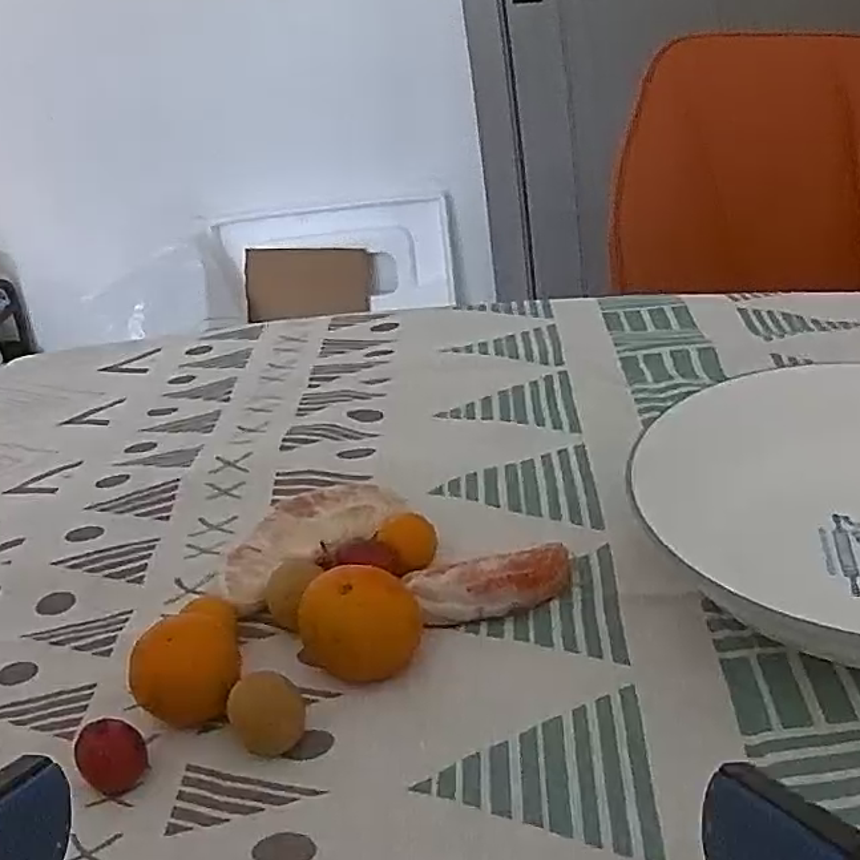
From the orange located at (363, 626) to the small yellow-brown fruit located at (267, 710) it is 4.3 centimeters.
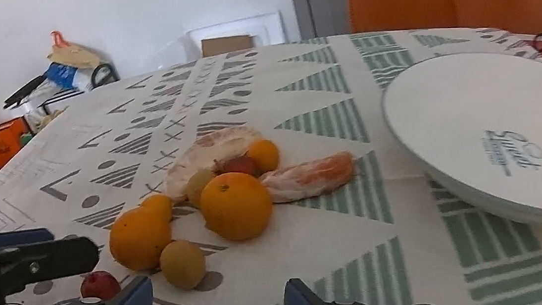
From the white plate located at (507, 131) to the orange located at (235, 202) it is 21.6 centimeters.
